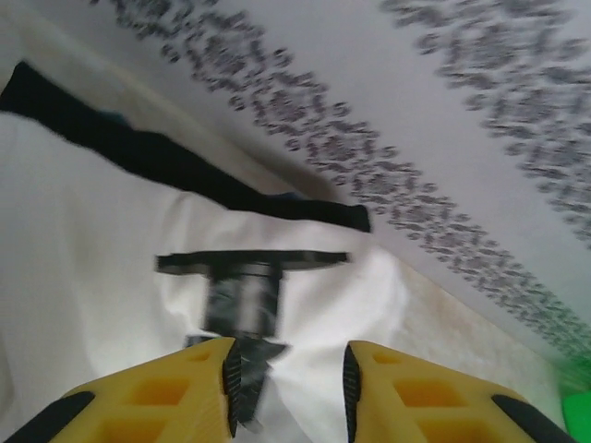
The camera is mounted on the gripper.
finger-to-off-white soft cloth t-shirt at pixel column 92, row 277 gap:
0.094 metres
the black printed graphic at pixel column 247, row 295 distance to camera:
0.179 metres
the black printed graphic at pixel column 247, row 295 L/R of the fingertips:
left
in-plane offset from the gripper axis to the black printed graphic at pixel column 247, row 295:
0.022 metres to the left, 0.038 metres down
